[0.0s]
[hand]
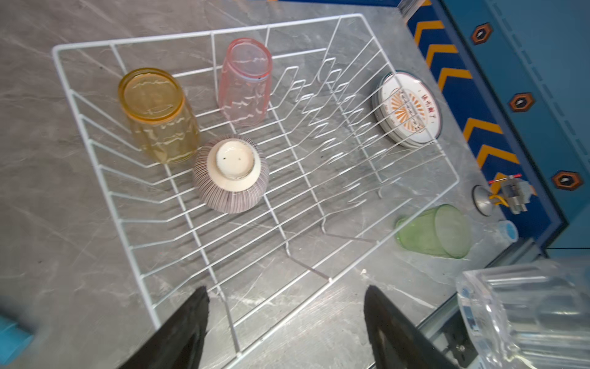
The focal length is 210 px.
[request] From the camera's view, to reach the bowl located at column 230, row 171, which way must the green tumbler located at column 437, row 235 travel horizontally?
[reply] Left
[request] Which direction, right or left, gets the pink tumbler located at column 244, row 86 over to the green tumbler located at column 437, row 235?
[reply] Right
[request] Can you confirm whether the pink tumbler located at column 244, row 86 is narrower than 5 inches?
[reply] Yes
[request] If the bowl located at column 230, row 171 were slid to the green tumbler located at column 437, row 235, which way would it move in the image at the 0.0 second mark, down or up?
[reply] Down
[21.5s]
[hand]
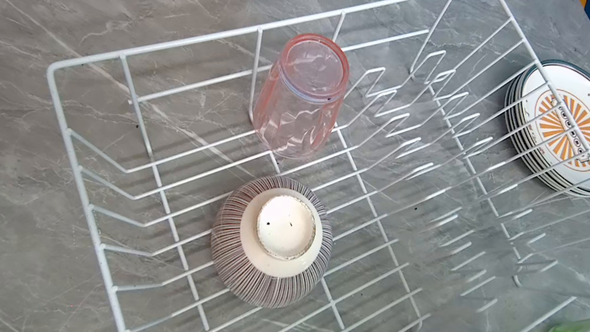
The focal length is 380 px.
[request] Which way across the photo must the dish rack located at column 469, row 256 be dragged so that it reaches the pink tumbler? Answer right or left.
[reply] Left
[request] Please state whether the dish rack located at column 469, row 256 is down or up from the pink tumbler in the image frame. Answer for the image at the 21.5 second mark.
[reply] Down
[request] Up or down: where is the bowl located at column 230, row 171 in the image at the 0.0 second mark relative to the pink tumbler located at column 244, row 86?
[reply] Down
